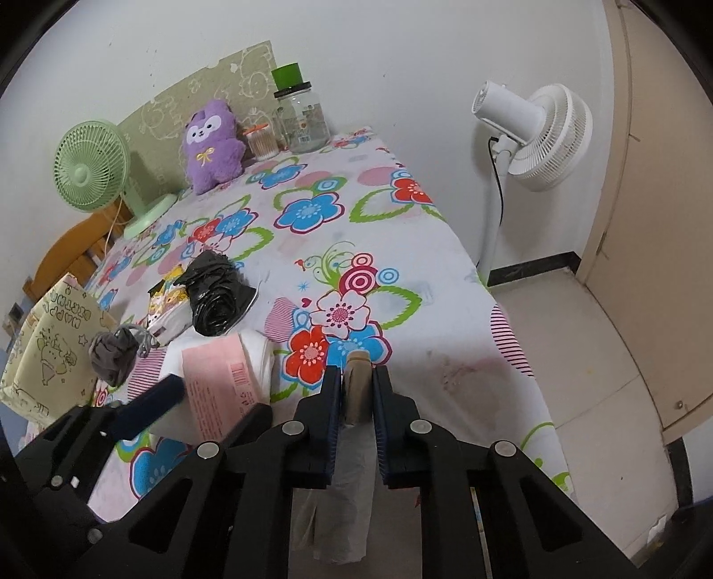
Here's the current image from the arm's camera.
How far away does the surface at (x=292, y=274) sit from the point where this was shot?

0.222 m

The beige roll located at (x=357, y=383) is how far from the surface at (x=251, y=449)?

0.055 m

What depth does the camera see the beige roll located at (x=357, y=383) at?

0.115 m

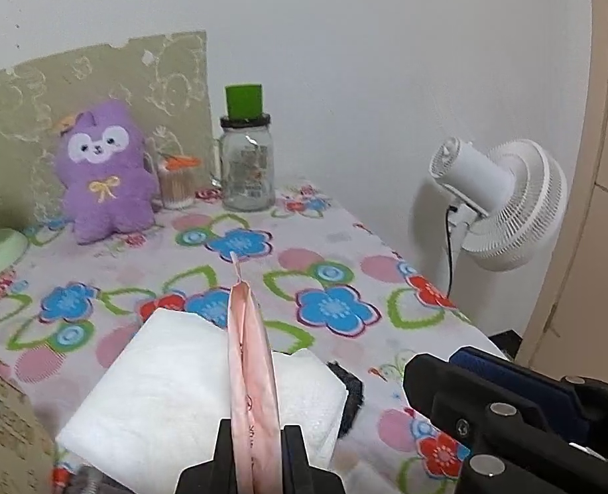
How far away does the purple plush located at (x=106, y=171) sit from the point where this was shot?

0.517 m

The purple plush located at (x=106, y=171) is how far from the jar located at (x=248, y=158)?

0.201 m

What depth does the camera see the surface at (x=533, y=394) at?

0.107 m

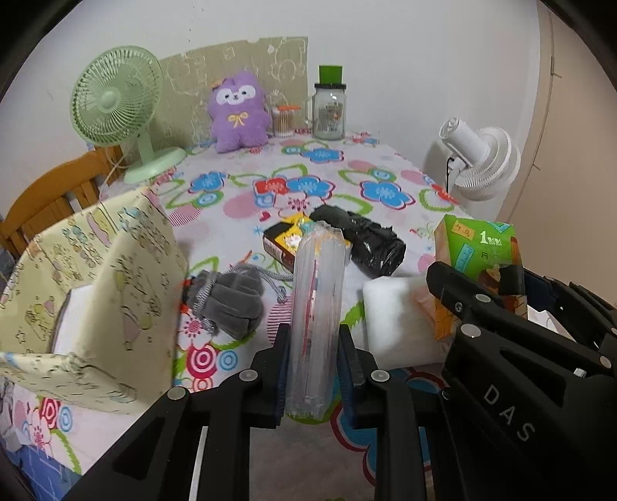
How far away does the flowered tablecloth located at (x=339, y=181) sit from the point where this was shot?

0.342 m

The surface at (x=204, y=235) is how far from the flowered tablecloth located at (x=339, y=181)?

0.211 m

What depth does the camera see the surface at (x=447, y=449) at?

0.043 m

